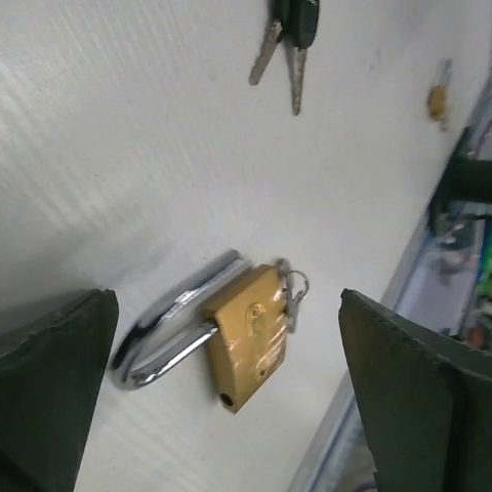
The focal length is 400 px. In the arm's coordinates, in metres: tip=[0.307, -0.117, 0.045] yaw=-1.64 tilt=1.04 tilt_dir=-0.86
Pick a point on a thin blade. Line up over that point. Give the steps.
Thin blade: pixel (272, 40)
Spot straight below the gripper: (162, 280)
Error right in the picture ≈ 0.071 m
Error up in the picture ≈ 0.108 m
Picture right, in the arm's axes = (cos(yaw), sin(yaw)) = (cos(-1.64), sin(-1.64)) = (-0.069, -0.998)
Picture up, in the arm's axes = (-sin(yaw), cos(yaw)) = (0.998, -0.069)
Move = error right × picture right + error up × picture up = 0.071 × (-0.069, -0.998) + 0.108 × (0.998, -0.069) = (0.103, -0.078) m
Goal = tip + move = (0.307, -0.117) + (0.103, -0.078) = (0.410, -0.195) m
Length of the move = √(0.103² + (-0.078)²) = 0.129 m
Lined up before the move (within 0.02 m)? 0.129 ≥ 0.02, so no
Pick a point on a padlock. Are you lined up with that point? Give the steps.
Padlock: pixel (238, 308)
Spot straight below the gripper: (162, 280)
Error right in the picture ≈ 0.038 m
Error up in the picture ≈ -0.020 m
Picture right, in the arm's axes = (cos(yaw), sin(yaw)) = (cos(-1.64), sin(-1.64)) = (-0.069, -0.998)
Picture up, in the arm's axes = (-sin(yaw), cos(yaw)) = (0.998, -0.069)
Move = error right × picture right + error up × picture up = 0.038 × (-0.069, -0.998) + (-0.020) × (0.998, -0.069) = (-0.023, -0.037) m
Goal = tip + move = (0.307, -0.117) + (-0.023, -0.037) = (0.284, -0.154) m
Length of the move = √((-0.023)² + (-0.037)²) = 0.044 m
Lined up (within 0.02 m)? 0.044 ≥ 0.02, so no
